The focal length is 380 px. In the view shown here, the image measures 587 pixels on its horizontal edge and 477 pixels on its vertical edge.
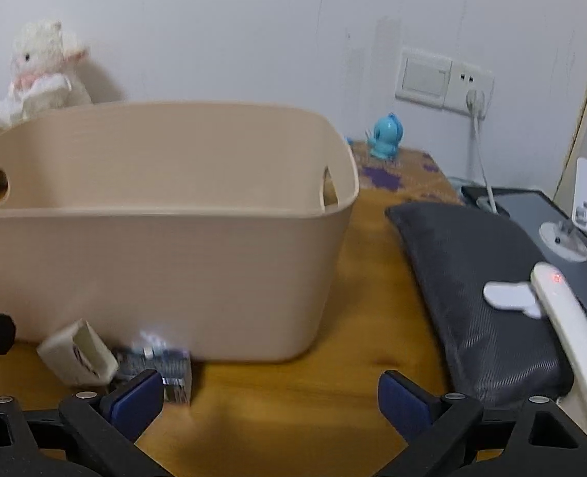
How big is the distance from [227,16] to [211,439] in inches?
22.88

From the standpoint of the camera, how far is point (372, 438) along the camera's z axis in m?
0.20

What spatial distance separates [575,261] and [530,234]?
8.6cm

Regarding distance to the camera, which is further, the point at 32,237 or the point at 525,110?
the point at 525,110

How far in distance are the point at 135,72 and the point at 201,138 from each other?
359 millimetres

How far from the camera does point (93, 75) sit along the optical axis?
1.877 feet

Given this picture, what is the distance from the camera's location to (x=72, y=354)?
0.17 meters

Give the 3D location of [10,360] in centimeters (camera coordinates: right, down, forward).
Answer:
(-20.0, 8.0, 20.8)

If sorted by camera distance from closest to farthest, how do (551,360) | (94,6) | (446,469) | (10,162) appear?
(446,469)
(551,360)
(10,162)
(94,6)

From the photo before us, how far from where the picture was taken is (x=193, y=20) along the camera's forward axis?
1.751 feet

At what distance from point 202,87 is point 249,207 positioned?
33.8 cm

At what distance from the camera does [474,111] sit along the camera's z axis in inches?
23.18

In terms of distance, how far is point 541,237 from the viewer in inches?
20.01

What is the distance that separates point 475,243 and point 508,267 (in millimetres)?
38

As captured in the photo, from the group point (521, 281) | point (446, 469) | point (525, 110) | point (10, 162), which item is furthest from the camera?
point (525, 110)

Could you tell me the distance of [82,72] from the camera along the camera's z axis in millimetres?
566

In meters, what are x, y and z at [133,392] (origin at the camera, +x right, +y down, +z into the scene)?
(-0.047, 0.045, 0.100)

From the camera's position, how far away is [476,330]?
0.23 meters

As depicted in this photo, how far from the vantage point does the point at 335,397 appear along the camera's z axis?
223 mm

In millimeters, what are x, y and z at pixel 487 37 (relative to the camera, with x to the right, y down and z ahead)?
(327, -349, 529)

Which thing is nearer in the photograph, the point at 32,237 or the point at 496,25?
the point at 32,237

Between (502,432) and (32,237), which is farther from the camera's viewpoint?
(32,237)

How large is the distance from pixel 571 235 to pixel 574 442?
1.982 ft
